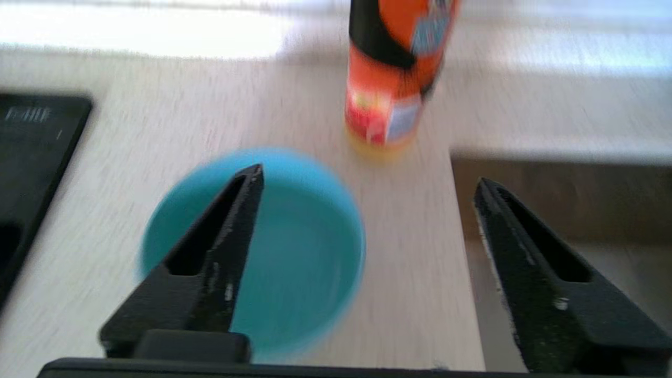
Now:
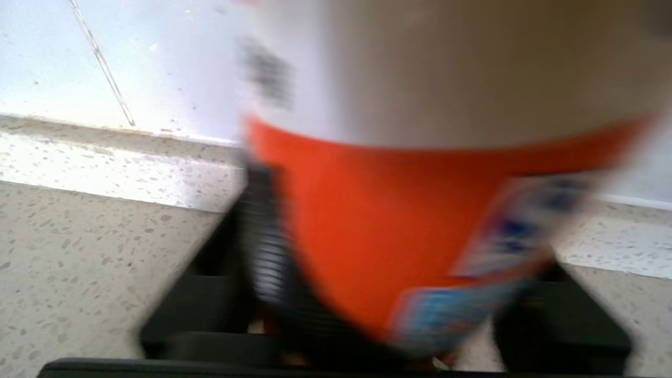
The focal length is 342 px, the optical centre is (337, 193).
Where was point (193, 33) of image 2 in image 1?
out of view
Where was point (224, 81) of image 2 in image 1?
out of view
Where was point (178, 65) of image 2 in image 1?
out of view
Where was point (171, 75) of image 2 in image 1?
out of view
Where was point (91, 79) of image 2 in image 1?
out of view
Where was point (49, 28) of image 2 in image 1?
out of view
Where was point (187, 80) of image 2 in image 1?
out of view
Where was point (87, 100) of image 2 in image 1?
out of view
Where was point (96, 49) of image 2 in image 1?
out of view
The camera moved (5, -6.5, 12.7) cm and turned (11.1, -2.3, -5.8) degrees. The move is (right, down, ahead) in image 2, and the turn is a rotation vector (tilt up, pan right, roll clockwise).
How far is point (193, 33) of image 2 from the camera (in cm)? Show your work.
Match in image 1: out of view, so can't triangulate
Estimated depth ≈ 14.3 cm
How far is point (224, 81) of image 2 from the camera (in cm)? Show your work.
Match in image 1: out of view, so can't triangulate
Estimated depth ≈ 15.9 cm
